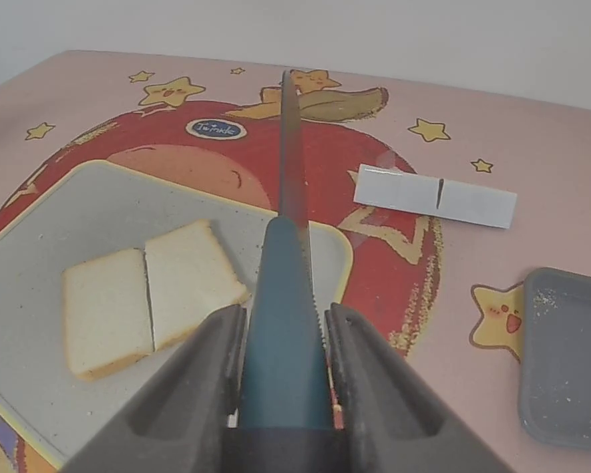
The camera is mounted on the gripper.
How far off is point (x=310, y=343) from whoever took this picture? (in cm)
About 8.1 centimetres.

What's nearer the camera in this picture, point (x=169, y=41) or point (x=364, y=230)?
Point (x=364, y=230).

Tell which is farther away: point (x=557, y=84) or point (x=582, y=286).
Point (x=557, y=84).

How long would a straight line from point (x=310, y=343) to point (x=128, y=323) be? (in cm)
About 14.7 centimetres.

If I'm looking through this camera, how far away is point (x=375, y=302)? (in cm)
About 21.5 centimetres.

